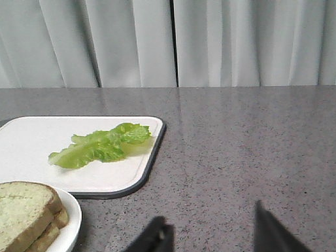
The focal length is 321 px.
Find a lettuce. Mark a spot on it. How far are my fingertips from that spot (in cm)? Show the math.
Where the fingertips would meet: at (213, 237), depth ≈ 11.7 cm
Lettuce: at (100, 145), depth ≈ 51.0 cm
Ahead = object depth − fingertip depth = 51.0 − 11.7 = 39.3 cm
Right of the fingertips ≈ -17.0 cm
Down from the fingertips ≈ -3.8 cm
Distance = √(ahead² + right² + down²) = √(39.3² + (-17.0)² + (-3.8)²) = 43.0 cm
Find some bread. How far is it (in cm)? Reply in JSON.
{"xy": [22, 209], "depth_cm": 35.2}
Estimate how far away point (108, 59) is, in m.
0.769
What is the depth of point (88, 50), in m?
0.770
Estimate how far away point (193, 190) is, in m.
0.438
